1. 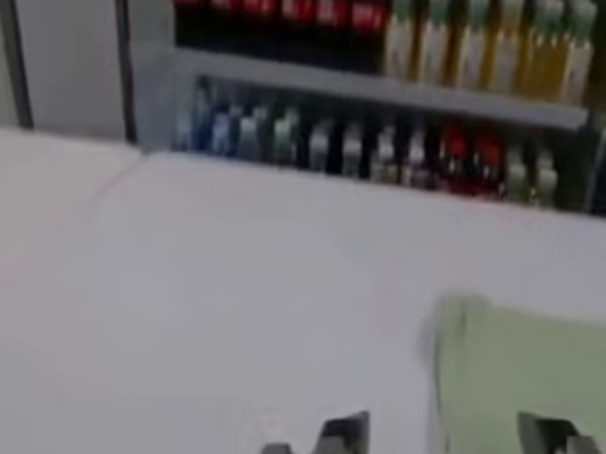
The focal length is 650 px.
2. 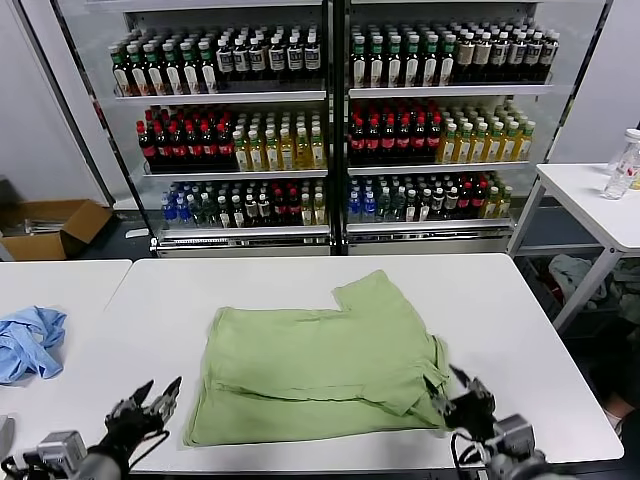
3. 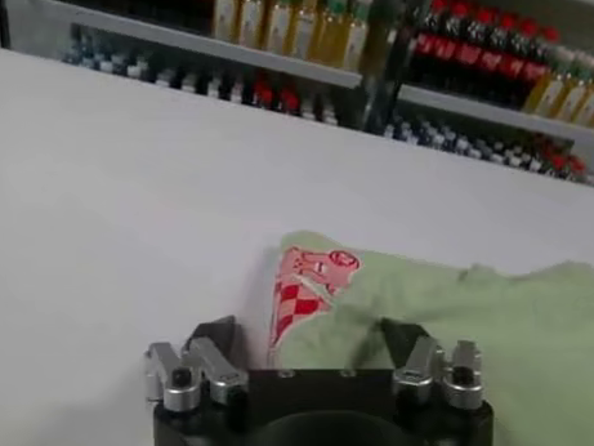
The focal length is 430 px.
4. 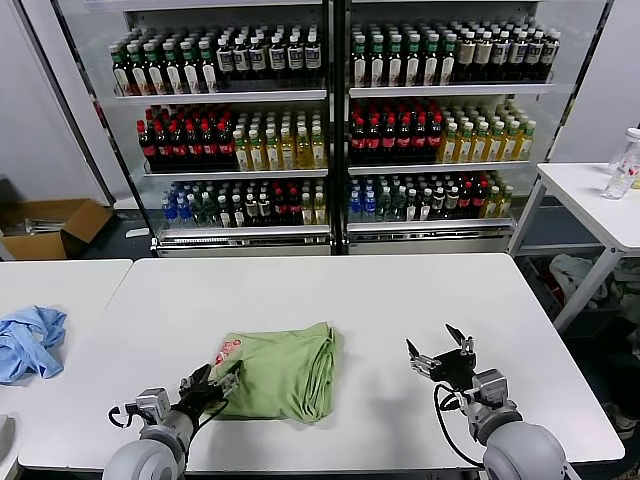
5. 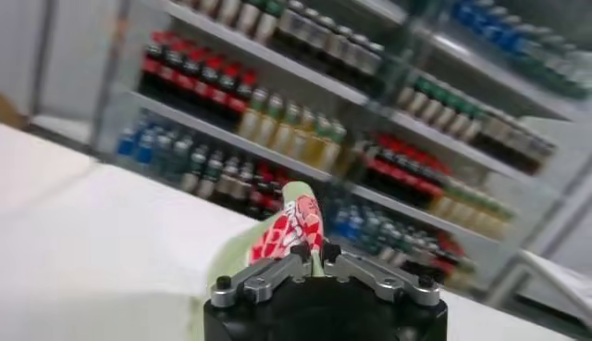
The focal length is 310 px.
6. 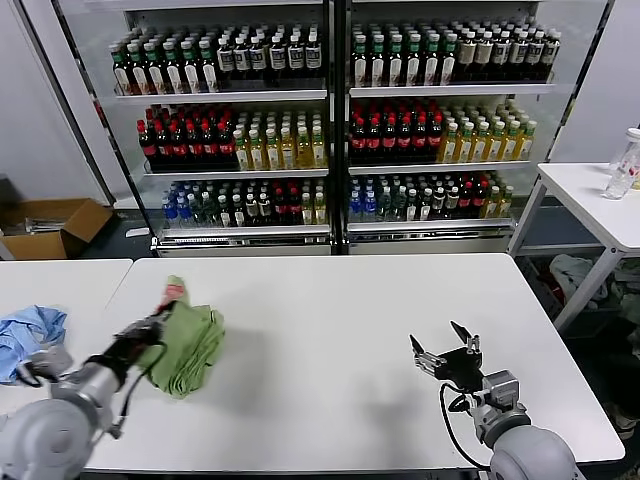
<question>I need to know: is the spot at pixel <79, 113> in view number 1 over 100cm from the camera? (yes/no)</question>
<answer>yes</answer>
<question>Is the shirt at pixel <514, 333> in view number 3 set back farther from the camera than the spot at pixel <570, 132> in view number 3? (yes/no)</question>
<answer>no</answer>
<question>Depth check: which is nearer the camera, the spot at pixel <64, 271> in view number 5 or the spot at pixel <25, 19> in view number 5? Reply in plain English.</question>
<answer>The spot at pixel <64, 271> in view number 5, by the look of it.</answer>
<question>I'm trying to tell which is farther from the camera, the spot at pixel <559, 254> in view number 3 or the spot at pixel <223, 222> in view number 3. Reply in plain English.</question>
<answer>The spot at pixel <559, 254> in view number 3 is further.</answer>
